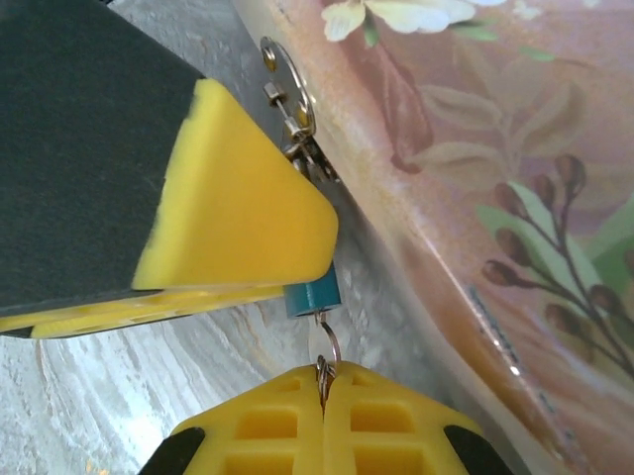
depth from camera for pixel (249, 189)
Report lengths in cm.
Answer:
It's 6.4 centimetres away.
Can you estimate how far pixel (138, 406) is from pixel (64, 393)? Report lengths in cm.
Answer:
Looks like 3.8 centimetres.
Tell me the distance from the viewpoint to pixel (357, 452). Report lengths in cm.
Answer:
Around 5.8 centimetres.
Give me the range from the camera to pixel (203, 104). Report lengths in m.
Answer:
0.060 metres, roughly.
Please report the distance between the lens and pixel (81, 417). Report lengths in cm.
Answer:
I'd say 15.8 centimetres.
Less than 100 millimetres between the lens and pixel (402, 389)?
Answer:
Yes
